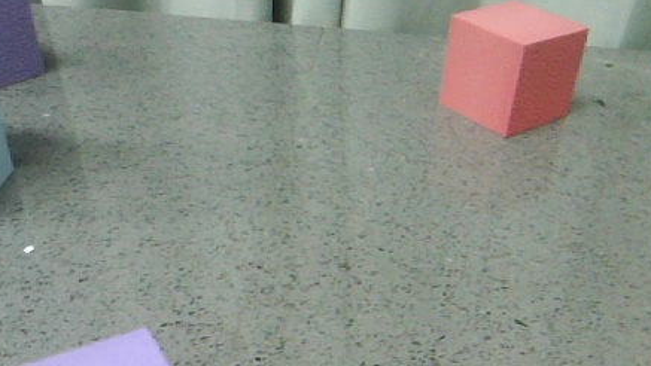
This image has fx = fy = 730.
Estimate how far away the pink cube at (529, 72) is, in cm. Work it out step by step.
True size: about 8.3 cm
Endpoints: (448, 53), (574, 83)
Apparent size = sqrt((574 - 448)^2 + (83 - 53)^2) = 130 px
Depth = focal length * true size / apparent size = 730 * 8.3 / 130 = 46.6 cm
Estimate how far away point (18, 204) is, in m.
0.381
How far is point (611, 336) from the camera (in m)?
0.320
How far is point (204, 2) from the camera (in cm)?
61.5
